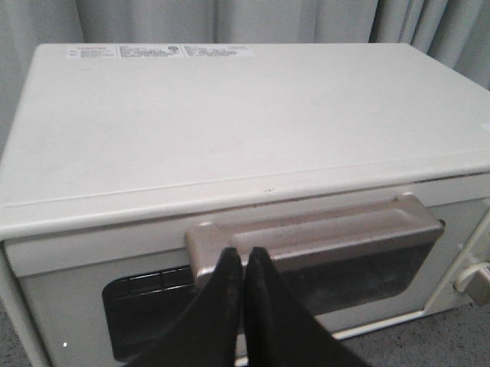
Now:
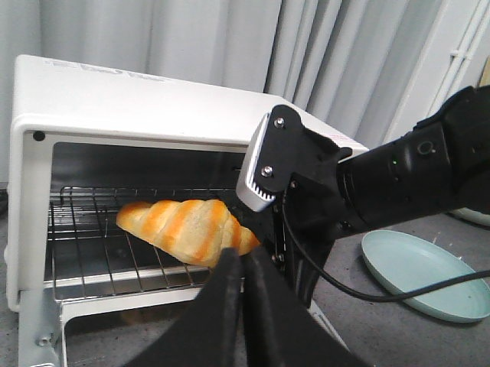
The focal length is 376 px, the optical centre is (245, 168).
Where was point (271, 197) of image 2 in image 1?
moved
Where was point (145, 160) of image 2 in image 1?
hidden
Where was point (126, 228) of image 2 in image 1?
hidden
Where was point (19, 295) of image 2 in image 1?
out of view
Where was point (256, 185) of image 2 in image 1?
moved
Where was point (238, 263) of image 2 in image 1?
on the gripper
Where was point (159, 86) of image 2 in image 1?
[229, 66]
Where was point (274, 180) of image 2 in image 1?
moved
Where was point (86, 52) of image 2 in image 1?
[135, 15]
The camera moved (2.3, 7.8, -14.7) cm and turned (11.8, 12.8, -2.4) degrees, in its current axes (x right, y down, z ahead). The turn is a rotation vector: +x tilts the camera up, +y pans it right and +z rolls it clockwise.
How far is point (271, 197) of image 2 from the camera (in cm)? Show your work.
Match in image 1: it moved, so can't triangulate
Estimated depth ≈ 24.3 cm
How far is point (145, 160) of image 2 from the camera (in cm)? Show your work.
Match in image 1: hidden, so can't triangulate
Estimated depth ≈ 55.9 cm
